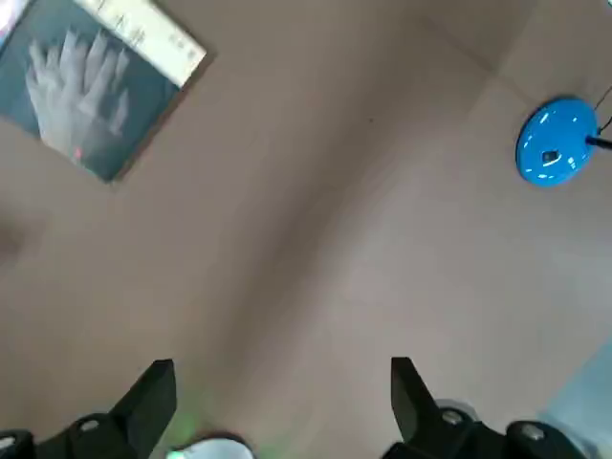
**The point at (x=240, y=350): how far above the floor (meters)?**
0.000

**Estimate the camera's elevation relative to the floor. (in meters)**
0.520

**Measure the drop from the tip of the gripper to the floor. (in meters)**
0.398

